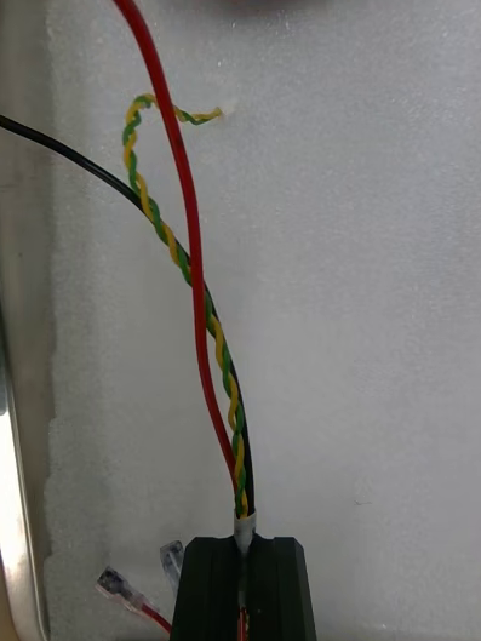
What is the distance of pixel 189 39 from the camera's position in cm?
11.6

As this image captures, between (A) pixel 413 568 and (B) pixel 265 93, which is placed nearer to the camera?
(B) pixel 265 93

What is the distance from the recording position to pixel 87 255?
5.37 inches

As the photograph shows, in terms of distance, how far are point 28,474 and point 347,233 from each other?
11.9 cm

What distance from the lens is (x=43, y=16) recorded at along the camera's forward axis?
0.383 feet

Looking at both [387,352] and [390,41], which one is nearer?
[390,41]

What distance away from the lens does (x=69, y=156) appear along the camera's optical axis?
0.128m

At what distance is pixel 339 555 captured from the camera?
0.160 m

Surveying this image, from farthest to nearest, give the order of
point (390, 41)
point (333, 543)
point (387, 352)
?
point (333, 543), point (387, 352), point (390, 41)

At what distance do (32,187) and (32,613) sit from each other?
13.2 cm

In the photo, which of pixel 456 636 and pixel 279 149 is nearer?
pixel 279 149

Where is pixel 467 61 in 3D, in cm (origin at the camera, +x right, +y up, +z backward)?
(5.4, 6.2, -11.2)

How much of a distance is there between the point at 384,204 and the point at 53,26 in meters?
0.095

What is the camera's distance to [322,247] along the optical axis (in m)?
0.130

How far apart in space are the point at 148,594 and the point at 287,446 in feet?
0.254

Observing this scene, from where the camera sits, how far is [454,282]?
5.08 inches

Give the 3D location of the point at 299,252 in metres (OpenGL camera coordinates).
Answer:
(0.016, 0.019, -0.131)

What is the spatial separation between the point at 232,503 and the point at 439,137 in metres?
0.124

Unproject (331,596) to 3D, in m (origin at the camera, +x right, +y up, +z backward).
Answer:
(0.032, -0.097, -0.166)

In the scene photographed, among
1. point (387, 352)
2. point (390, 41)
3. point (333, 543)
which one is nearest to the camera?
point (390, 41)

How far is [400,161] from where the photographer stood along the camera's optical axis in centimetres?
12.1

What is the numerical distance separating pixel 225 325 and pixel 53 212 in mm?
57

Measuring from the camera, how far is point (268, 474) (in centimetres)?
15.3
